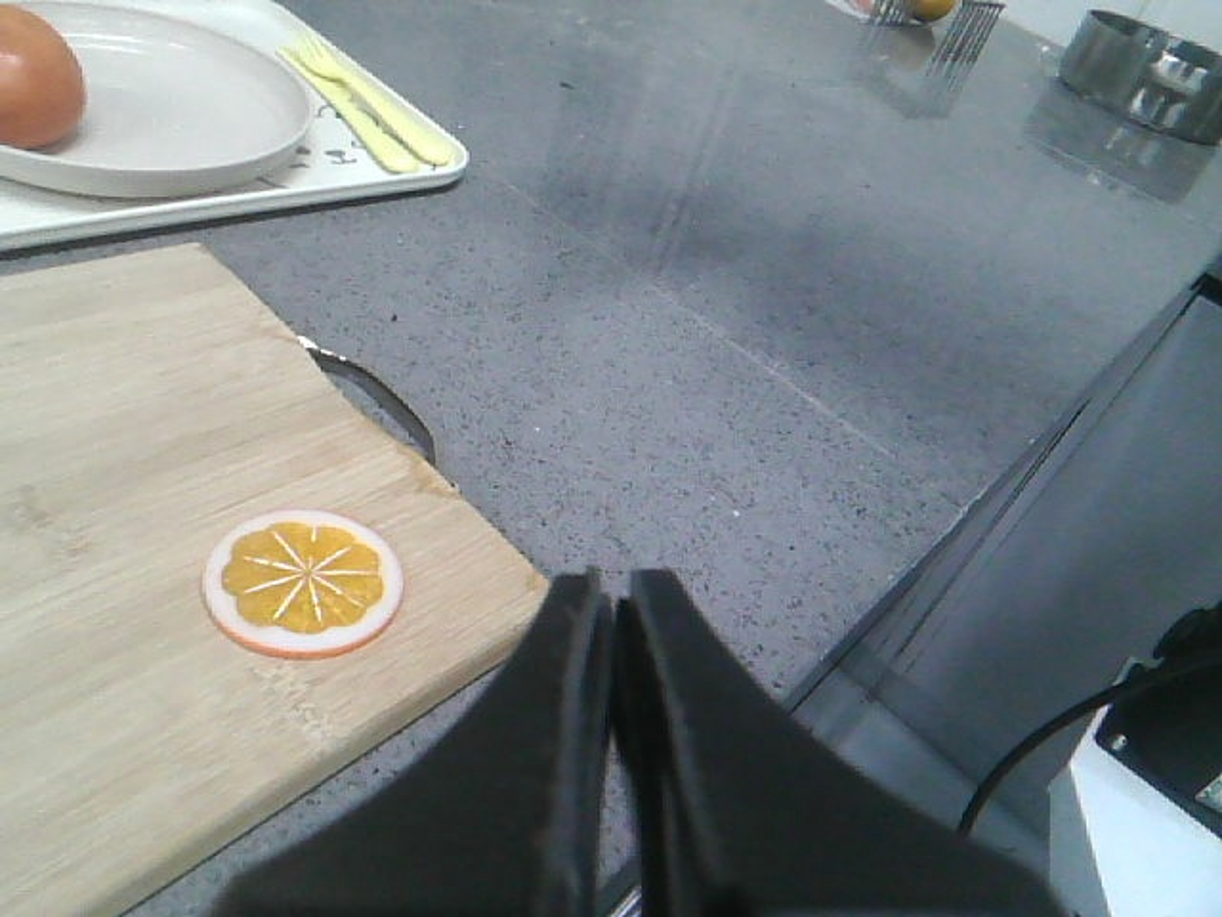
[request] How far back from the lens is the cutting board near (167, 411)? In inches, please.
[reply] 13 in
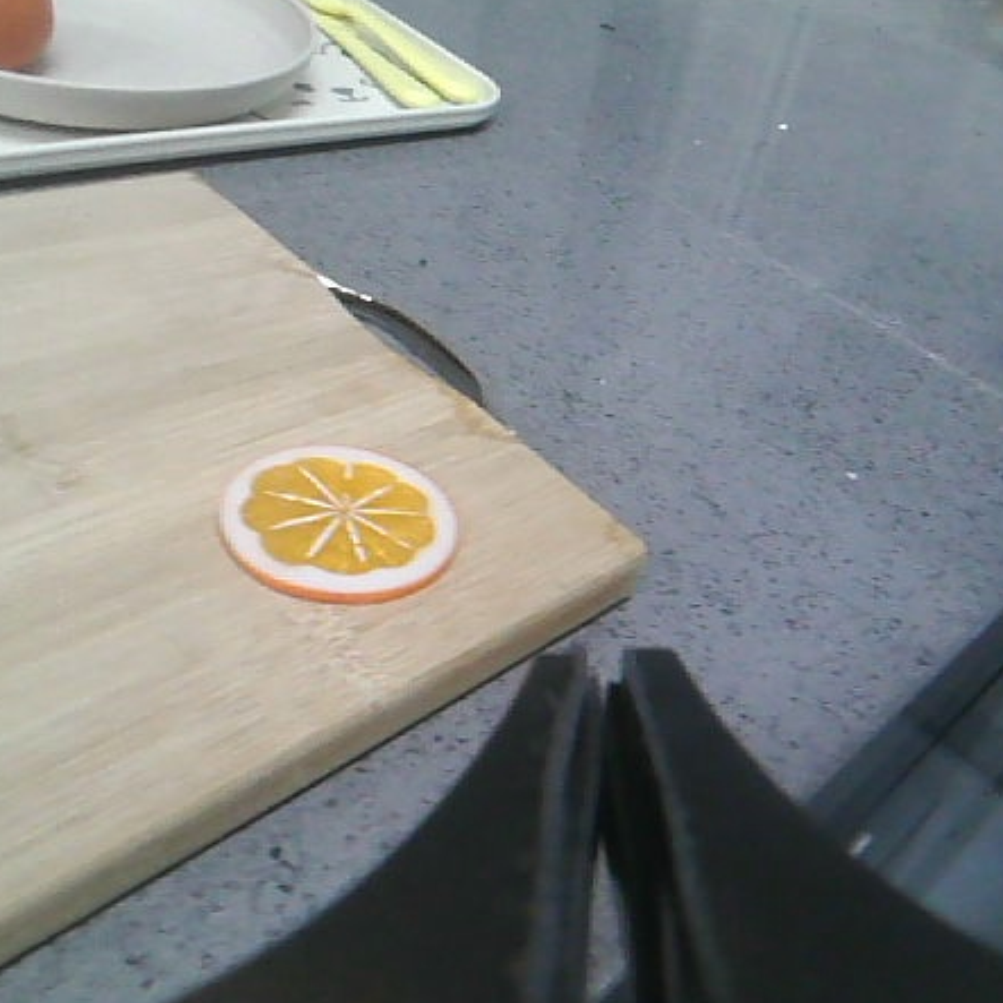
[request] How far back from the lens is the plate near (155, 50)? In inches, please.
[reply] 21 in
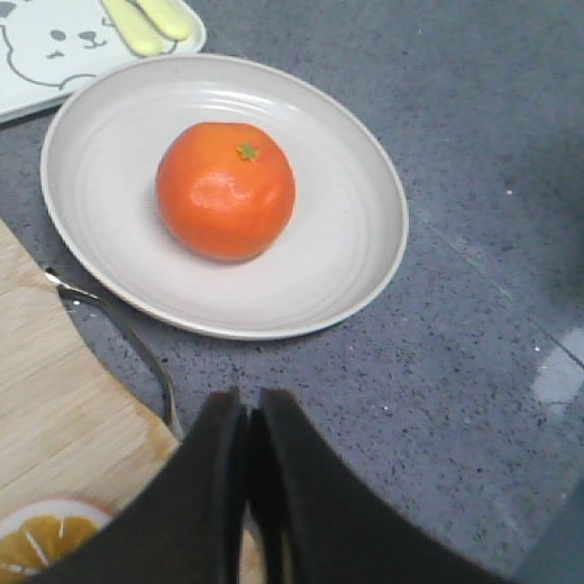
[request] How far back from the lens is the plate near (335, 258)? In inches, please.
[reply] 14 in
